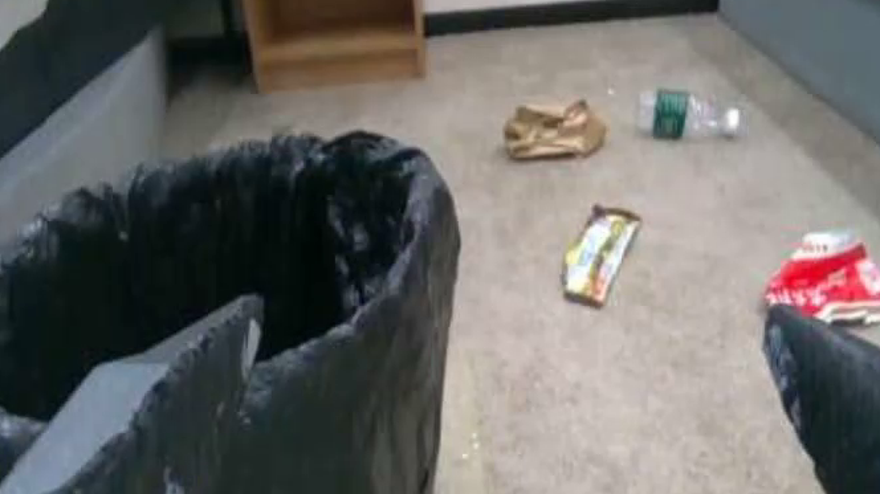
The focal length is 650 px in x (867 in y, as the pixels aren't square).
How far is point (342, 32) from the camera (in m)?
1.583
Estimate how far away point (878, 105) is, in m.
1.060
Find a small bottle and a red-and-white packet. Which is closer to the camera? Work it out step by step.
Small bottle: at (672, 115), depth ≈ 113.5 cm
Red-and-white packet: at (831, 278), depth ≈ 76.4 cm
Compare the depths: 76.4 < 113.5
Closer: red-and-white packet
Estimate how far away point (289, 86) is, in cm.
150.1
